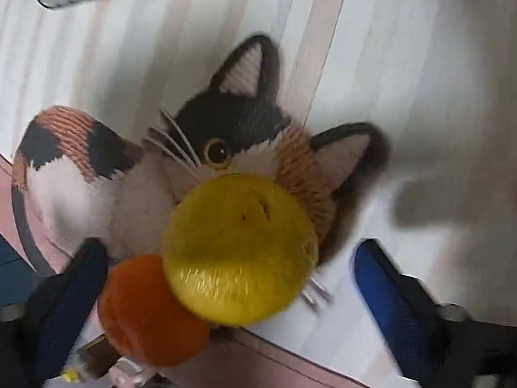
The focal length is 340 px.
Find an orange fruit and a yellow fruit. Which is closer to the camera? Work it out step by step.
Orange fruit: at (148, 325), depth ≈ 14.4 cm
Yellow fruit: at (239, 243), depth ≈ 11.0 cm
Depths: 11.0 < 14.4
Closer to the camera: yellow fruit
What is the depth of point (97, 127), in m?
0.211
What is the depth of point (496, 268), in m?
0.115
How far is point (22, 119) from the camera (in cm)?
25.4
